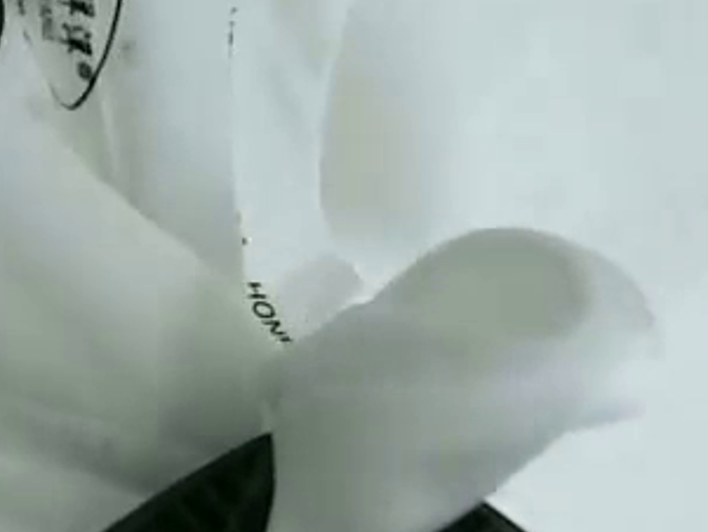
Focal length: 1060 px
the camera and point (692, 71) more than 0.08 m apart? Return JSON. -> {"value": true}
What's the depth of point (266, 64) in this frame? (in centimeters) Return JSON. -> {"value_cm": 18.8}
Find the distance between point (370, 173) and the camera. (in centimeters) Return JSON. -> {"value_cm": 20.3}
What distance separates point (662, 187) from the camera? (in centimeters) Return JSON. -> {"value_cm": 20.2}
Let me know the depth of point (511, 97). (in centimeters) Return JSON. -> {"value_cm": 19.7}
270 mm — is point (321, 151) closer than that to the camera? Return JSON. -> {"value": true}
